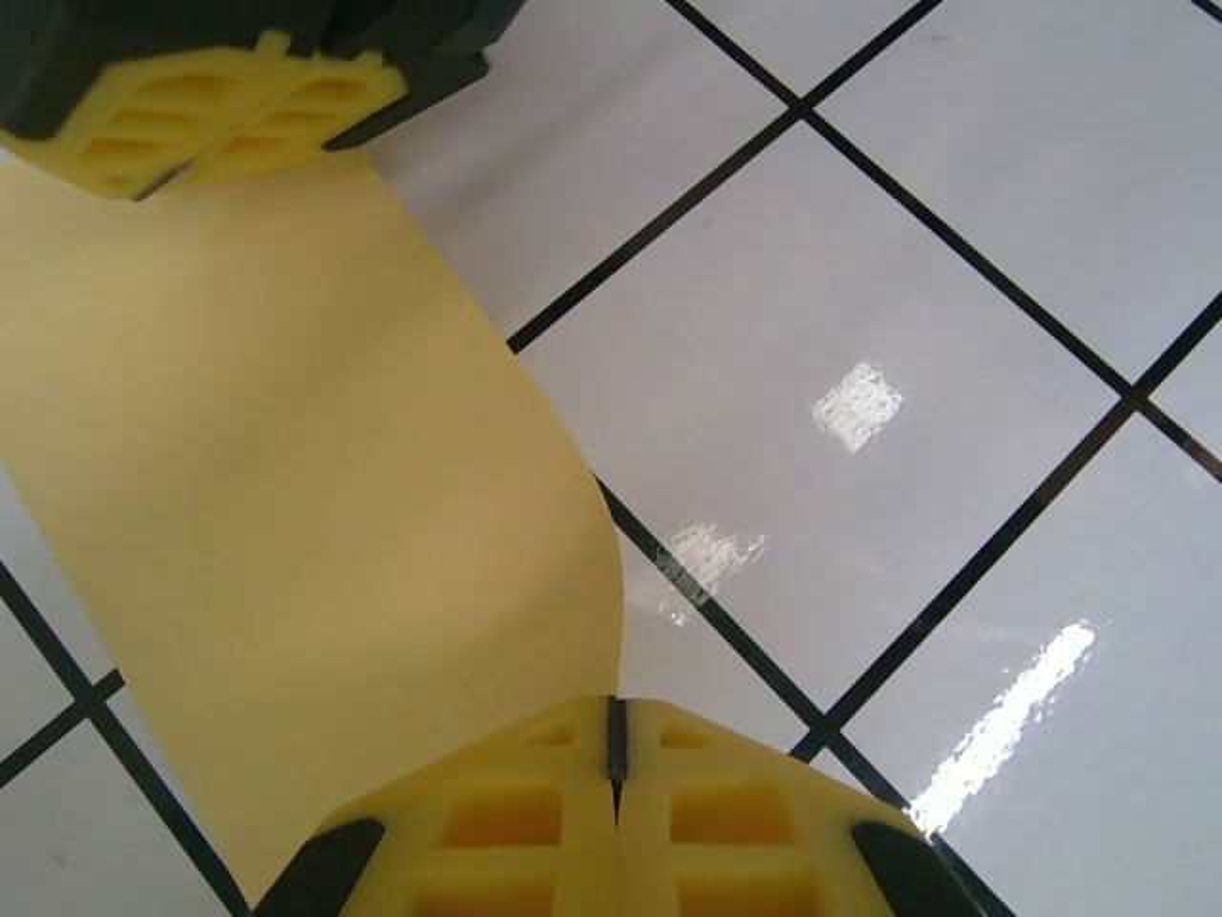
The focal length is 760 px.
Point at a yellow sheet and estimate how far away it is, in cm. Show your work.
Location: (325, 524)
Opposite edges: (64, 566), (494, 329)
Apparent size = √((494 − 64)² + (566 − 329)²) = 491 px
True size ≈ 9.9 cm
Depth = focal length × true size / apparent size = 760 × 9.9 / 491 = 15.3 cm
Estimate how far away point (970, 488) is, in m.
0.157
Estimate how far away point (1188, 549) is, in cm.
15.4
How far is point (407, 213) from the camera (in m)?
0.171
